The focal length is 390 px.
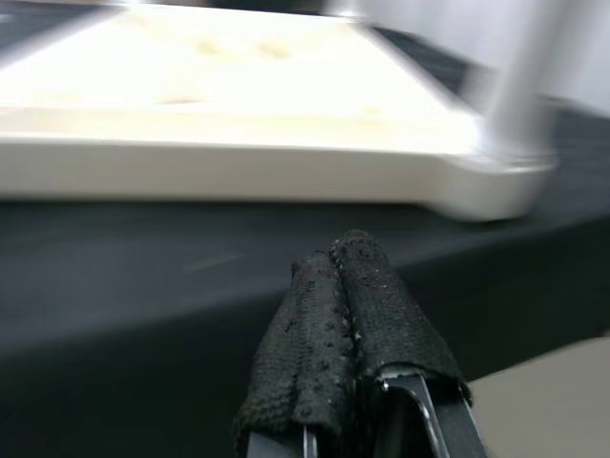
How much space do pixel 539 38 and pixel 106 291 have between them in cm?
25.0

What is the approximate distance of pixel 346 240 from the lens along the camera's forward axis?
9.5 centimetres

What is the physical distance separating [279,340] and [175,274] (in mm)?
147

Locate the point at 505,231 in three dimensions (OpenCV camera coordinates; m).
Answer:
(0.122, 0.002, 0.238)

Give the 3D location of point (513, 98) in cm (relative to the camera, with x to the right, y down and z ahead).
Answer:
(11.6, -7.2, 21.6)

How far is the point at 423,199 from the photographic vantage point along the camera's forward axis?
0.818 ft

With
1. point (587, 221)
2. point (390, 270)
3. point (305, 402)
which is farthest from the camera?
point (587, 221)

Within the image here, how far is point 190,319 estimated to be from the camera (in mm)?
186

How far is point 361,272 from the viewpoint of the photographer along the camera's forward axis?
0.253 ft

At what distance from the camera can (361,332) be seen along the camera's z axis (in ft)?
0.208

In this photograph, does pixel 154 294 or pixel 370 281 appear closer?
pixel 370 281

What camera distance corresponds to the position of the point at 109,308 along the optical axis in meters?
0.179

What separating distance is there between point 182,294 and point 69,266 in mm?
63

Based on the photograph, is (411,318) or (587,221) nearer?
(411,318)

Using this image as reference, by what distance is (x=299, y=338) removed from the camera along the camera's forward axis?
2.51 inches

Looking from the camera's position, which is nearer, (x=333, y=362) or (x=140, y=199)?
(x=333, y=362)

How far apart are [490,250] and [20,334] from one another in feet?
0.800

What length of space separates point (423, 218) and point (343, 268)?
0.575ft

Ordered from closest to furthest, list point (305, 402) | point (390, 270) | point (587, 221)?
point (305, 402)
point (390, 270)
point (587, 221)

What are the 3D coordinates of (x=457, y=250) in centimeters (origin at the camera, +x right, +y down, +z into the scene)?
(8.7, 1.3, 22.5)

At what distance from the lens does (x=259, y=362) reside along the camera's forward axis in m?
0.064

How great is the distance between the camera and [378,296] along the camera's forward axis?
69mm
